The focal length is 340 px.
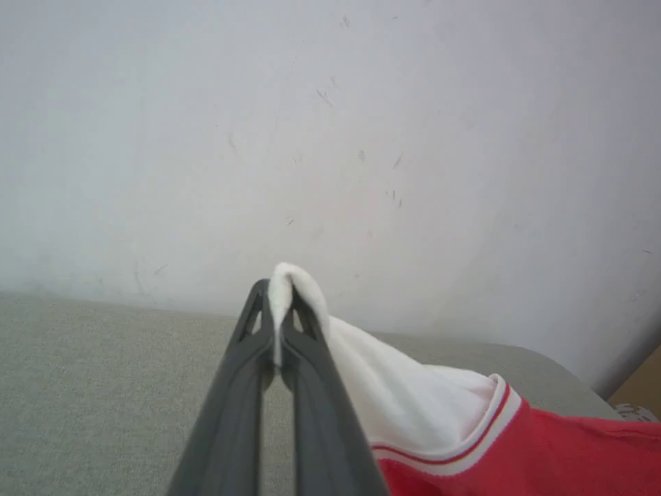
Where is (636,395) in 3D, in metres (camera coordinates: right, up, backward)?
(0.804, -0.387, -0.958)

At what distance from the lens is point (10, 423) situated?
0.240 m

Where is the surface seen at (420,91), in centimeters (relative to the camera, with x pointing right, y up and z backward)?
(13.4, 23.4, -52.0)

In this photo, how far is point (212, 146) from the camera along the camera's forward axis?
1.563 ft

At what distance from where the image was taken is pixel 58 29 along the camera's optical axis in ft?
1.192

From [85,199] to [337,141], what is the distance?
389 millimetres

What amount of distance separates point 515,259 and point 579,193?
0.167 metres

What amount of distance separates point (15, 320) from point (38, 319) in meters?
0.022

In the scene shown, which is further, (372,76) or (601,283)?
(601,283)

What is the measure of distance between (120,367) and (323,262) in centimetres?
36.7

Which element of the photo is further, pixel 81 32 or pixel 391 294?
pixel 391 294

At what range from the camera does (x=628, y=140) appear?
2.170 feet

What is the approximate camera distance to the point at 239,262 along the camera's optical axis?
0.576 m

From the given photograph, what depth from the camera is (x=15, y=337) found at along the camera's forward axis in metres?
0.315

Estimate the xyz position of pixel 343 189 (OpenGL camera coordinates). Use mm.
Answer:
(20, 95, -562)

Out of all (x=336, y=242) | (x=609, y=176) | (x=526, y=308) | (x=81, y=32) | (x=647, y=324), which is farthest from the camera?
(x=647, y=324)

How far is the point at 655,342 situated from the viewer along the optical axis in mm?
1028

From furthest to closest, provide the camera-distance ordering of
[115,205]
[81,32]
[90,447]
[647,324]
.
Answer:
[647,324]
[115,205]
[81,32]
[90,447]

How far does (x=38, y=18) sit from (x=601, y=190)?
0.956 metres

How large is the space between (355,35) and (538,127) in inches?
13.90

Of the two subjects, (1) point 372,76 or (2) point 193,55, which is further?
(1) point 372,76

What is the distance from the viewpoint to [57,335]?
0.335 metres

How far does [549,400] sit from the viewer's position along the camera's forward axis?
53.6 cm
